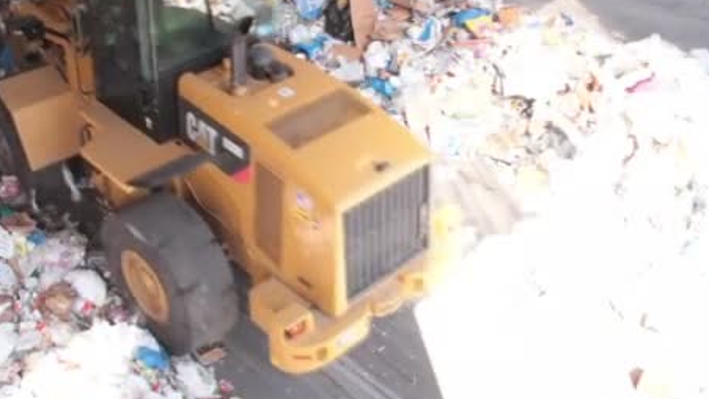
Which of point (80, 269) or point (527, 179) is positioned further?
point (527, 179)

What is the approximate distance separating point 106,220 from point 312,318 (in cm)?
112

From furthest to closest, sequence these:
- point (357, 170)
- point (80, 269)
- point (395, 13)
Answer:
point (395, 13) → point (80, 269) → point (357, 170)

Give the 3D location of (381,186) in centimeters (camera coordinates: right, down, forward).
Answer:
(11, -6, 410)

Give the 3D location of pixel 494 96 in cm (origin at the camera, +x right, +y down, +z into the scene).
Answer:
(90, -66, 637)

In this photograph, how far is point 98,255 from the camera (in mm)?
5155

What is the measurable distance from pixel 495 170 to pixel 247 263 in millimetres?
2042

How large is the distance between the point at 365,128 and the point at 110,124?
1.35 m

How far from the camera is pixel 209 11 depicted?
14.7ft

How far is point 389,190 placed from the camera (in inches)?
166

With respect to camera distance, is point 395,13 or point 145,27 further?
point 395,13

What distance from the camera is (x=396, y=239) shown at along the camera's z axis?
14.4ft

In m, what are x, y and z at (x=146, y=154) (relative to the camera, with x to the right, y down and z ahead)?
(-0.98, -0.21, 4.66)

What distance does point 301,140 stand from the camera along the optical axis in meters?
4.21

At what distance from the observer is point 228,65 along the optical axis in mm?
4498

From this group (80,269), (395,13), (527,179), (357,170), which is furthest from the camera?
(395,13)

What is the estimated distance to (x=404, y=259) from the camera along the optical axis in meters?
4.46

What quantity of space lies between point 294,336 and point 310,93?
1.10m

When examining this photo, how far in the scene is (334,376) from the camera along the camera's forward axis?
484 centimetres

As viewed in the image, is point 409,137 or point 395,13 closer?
point 409,137

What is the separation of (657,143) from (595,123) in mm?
401

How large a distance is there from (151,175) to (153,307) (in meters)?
0.64

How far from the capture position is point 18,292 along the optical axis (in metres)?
4.86
